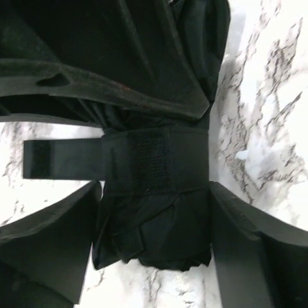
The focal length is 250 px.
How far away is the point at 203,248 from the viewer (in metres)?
0.122

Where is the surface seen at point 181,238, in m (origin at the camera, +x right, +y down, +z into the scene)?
(0.013, 0.040, 0.116)

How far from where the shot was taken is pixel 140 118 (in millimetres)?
118

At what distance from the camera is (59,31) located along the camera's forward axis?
7.8 cm

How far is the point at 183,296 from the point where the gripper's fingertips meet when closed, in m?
0.070

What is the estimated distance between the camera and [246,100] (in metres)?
0.149

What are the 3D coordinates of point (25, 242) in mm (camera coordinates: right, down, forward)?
(-34, 23, 67)

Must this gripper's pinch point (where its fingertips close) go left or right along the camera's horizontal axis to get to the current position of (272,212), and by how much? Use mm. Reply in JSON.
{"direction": "right", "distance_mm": 67}

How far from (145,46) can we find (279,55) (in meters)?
0.089

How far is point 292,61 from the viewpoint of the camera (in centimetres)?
14.2

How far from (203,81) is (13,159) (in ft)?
0.553

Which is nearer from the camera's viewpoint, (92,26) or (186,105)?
(92,26)

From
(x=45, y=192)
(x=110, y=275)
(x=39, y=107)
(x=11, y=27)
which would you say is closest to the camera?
(x=11, y=27)

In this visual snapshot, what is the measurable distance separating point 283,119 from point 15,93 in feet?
0.436

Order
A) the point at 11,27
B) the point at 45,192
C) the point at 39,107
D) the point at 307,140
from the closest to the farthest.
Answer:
the point at 11,27
the point at 39,107
the point at 307,140
the point at 45,192

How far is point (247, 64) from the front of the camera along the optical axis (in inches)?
5.94

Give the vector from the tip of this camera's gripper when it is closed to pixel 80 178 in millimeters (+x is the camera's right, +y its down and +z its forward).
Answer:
(-54, -3, 35)

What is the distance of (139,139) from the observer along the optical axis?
0.384 ft

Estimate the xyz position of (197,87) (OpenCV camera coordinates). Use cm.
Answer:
(2.1, -3.3, 12.3)

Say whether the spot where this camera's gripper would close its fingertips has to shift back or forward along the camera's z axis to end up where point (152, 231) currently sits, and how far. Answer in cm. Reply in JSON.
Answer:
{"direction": "back", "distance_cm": 3.3}

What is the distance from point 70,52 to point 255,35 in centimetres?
12.0

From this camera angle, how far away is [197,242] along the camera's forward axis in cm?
12.0

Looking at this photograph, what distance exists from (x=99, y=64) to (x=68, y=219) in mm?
58

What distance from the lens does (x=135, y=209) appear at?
0.118 metres

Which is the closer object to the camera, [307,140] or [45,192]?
[307,140]

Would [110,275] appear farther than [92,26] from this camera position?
Yes
